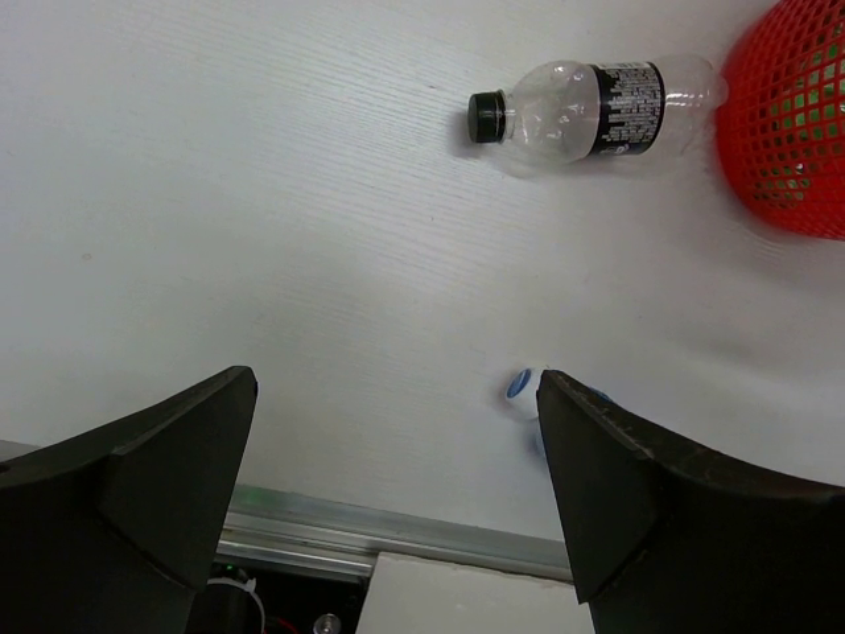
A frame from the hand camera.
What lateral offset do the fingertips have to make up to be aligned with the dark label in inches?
For the dark label: 5.2 inches right.
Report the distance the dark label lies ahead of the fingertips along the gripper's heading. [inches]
Estimated 8.5 inches.
